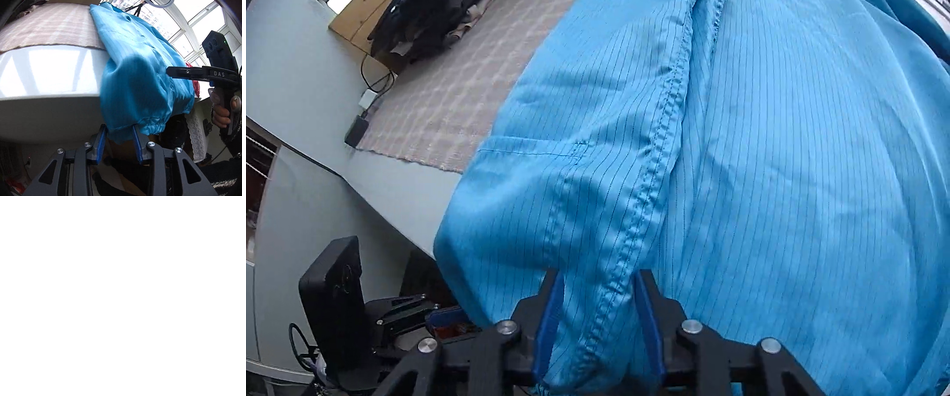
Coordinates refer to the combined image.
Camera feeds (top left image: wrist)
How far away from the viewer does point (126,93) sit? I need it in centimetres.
I'd estimate 9.4 cm.
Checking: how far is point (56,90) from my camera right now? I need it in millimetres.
About 71 mm from the camera.
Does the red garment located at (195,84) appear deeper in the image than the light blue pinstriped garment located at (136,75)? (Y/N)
Y.
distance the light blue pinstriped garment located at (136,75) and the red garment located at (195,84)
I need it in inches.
I get 21.9 in.
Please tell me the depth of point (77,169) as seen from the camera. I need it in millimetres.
Roughly 46 mm from the viewpoint.
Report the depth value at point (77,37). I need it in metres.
It's about 0.103 m away.
